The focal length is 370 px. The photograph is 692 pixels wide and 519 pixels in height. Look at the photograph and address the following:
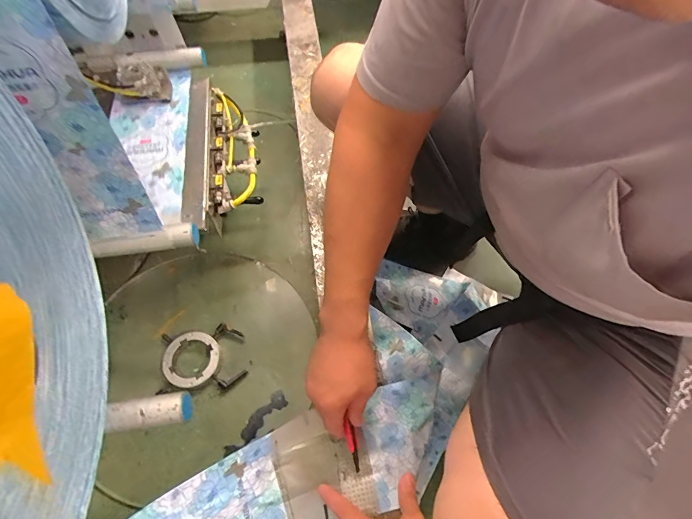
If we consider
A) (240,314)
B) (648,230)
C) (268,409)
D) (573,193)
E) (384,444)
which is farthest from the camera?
(240,314)

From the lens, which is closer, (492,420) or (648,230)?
(648,230)

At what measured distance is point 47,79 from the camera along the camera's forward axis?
385mm

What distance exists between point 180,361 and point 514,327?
2.045ft

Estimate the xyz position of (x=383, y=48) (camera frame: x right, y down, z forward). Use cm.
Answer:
(3.4, -19.5, 34.5)

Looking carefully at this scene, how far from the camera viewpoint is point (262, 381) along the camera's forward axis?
73.4 cm

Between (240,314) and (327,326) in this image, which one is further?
(240,314)

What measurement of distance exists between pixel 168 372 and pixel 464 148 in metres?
0.660

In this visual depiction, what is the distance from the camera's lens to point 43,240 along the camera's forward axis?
1.057ft

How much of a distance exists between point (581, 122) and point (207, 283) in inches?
30.05

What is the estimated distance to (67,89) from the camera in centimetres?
39.9

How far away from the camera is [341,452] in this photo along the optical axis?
515 millimetres

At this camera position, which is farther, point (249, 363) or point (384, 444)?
point (249, 363)

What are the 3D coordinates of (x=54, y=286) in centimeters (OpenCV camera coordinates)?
(-25.6, 2.4, 32.8)

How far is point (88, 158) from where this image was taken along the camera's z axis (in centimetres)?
46.7

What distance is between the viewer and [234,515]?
45.9 centimetres

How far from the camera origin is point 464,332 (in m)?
0.613

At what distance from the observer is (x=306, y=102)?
2.775 feet

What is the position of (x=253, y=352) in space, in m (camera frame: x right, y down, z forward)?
(-0.186, 0.188, 0.754)

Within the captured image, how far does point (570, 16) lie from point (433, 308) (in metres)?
0.635

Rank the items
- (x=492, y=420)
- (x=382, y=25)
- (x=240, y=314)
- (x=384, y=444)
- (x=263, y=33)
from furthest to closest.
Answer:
(x=263, y=33) > (x=240, y=314) > (x=384, y=444) > (x=492, y=420) > (x=382, y=25)

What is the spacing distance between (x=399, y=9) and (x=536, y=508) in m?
0.485

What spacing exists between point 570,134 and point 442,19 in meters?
0.147
